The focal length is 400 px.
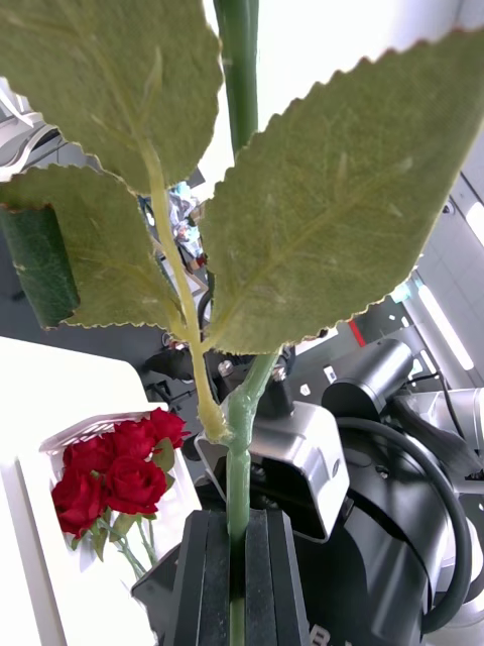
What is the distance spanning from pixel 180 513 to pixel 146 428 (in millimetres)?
188

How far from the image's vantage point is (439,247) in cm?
437.5

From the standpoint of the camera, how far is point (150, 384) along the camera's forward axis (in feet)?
9.429

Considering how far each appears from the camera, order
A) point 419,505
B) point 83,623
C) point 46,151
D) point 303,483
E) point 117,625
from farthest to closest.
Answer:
point 46,151, point 117,625, point 83,623, point 419,505, point 303,483

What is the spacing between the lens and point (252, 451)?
0.384 feet

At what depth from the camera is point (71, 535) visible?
52.8 centimetres

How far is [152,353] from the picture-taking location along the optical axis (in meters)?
3.125

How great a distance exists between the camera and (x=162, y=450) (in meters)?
0.639

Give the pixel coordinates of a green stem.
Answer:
(237,475)

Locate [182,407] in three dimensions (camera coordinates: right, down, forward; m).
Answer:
(-0.446, 0.650, 3.059)

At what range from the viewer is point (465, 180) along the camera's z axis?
3.419 meters

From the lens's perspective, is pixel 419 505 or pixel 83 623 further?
pixel 83 623

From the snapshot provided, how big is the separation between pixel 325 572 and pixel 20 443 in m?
0.478

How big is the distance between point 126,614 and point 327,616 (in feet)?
1.867

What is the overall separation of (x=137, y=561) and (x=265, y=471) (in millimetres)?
643

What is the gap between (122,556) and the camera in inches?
24.15

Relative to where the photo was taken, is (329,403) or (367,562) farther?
(329,403)

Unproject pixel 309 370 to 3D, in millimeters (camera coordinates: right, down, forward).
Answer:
(899, 620, 5145)
